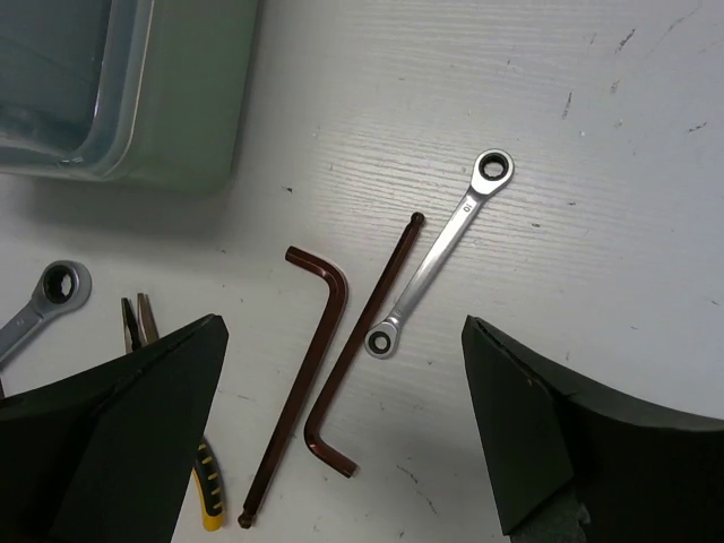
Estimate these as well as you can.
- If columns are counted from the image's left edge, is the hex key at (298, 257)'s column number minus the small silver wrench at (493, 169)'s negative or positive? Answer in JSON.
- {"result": "negative"}
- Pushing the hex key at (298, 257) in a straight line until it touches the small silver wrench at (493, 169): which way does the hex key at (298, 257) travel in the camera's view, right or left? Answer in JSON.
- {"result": "right"}
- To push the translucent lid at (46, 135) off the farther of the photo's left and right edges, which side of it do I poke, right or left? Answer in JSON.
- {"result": "left"}
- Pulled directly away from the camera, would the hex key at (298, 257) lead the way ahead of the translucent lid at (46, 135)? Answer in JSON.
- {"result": "yes"}
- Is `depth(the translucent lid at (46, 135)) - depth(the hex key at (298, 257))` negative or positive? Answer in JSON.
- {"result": "negative"}
